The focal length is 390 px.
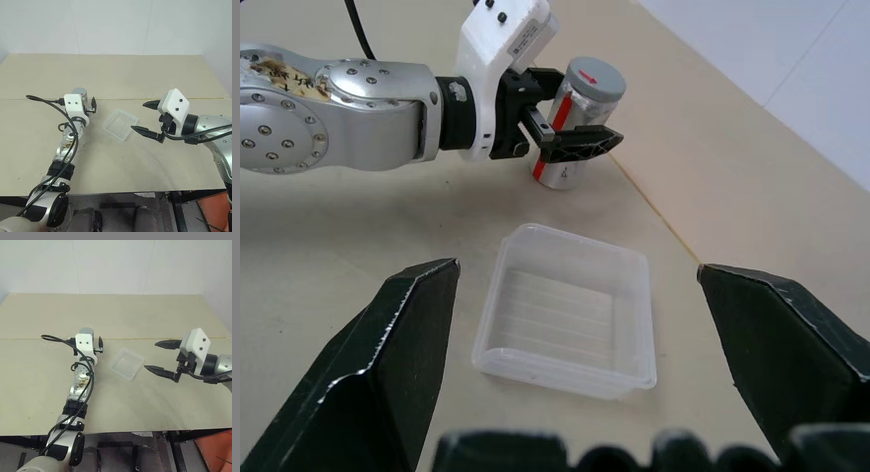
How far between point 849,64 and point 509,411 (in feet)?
2.262

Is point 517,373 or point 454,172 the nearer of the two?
point 517,373

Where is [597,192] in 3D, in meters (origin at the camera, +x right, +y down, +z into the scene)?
(0.053, -0.045, 0.400)

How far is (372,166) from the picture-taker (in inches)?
9.39

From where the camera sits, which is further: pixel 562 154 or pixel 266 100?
pixel 562 154

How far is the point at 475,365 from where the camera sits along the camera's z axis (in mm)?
246

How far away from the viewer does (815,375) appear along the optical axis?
0.206ft

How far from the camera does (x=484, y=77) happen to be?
240mm

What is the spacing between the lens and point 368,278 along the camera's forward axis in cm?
26.5

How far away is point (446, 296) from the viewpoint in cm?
9.3

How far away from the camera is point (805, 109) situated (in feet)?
2.082

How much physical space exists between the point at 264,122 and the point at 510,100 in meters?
0.139

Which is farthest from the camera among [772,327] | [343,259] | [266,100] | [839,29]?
[839,29]

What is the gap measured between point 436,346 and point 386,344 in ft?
0.078

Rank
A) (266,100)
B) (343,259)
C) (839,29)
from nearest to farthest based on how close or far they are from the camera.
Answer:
(266,100)
(343,259)
(839,29)

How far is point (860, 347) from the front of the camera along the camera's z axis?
0.060 m

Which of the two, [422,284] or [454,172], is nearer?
[422,284]

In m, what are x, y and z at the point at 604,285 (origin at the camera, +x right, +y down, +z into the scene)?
(0.048, 0.041, 0.318)

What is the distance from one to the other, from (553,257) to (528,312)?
0.161ft

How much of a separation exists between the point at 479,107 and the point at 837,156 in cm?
62.5

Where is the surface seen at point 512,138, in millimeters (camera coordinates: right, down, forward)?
(-24, -71, 284)

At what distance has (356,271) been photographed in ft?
0.872

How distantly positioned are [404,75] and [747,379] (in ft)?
0.761
